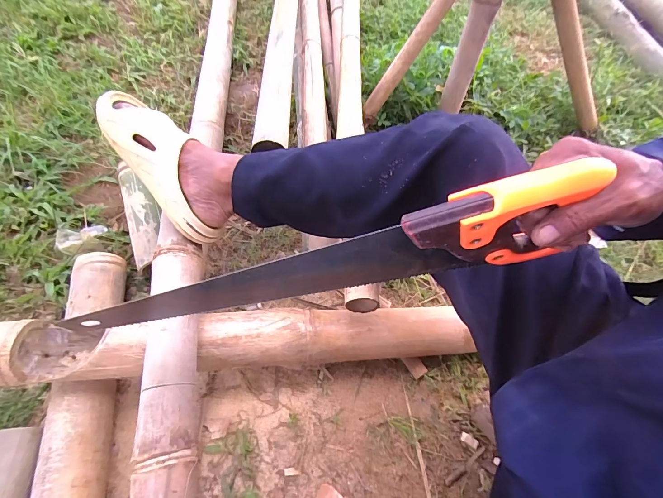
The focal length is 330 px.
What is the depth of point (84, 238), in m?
0.69
